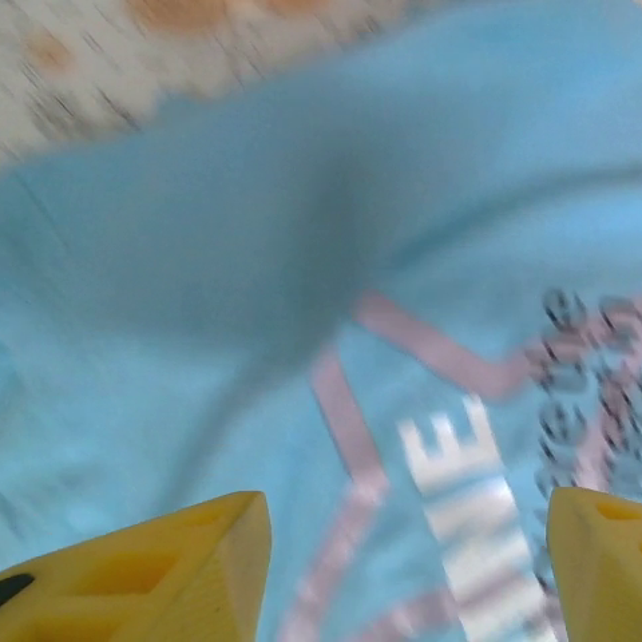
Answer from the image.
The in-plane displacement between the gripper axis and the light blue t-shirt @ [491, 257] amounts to 32 mm right and 9 mm up.
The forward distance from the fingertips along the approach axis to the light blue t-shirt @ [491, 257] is 116 mm.
